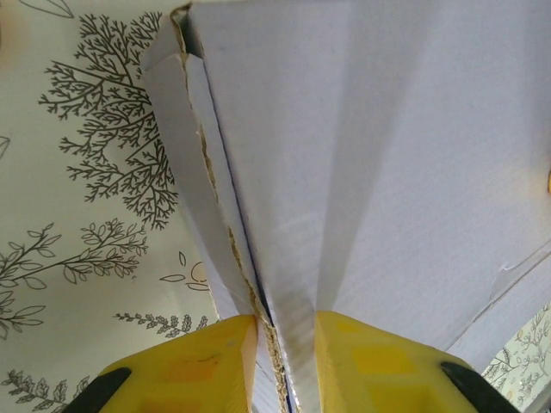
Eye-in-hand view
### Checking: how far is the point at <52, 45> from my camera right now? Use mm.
82 mm

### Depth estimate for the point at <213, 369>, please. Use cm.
6.4 cm

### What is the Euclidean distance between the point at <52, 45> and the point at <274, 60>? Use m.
0.055 m

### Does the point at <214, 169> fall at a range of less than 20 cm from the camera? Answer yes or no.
yes

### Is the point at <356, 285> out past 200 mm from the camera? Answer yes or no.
no

